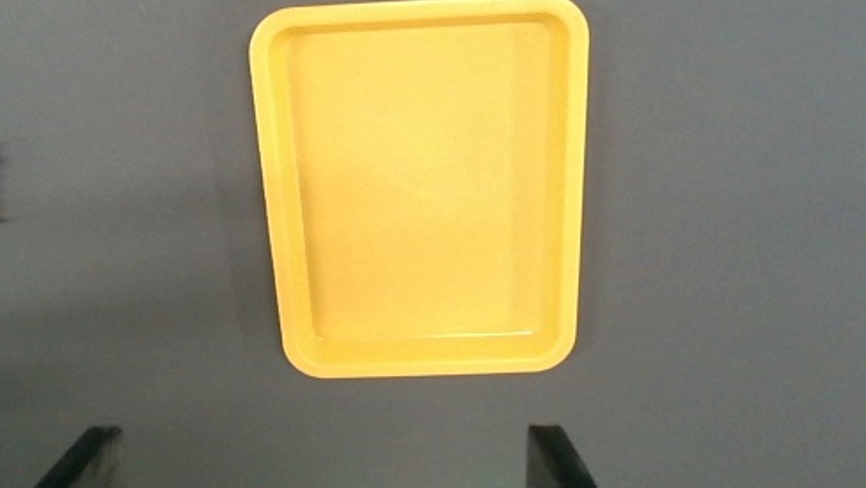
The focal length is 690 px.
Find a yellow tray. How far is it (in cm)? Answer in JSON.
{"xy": [421, 125], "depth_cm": 58.5}
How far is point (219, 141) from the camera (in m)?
0.602
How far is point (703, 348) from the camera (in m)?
0.648
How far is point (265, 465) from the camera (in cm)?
71.8
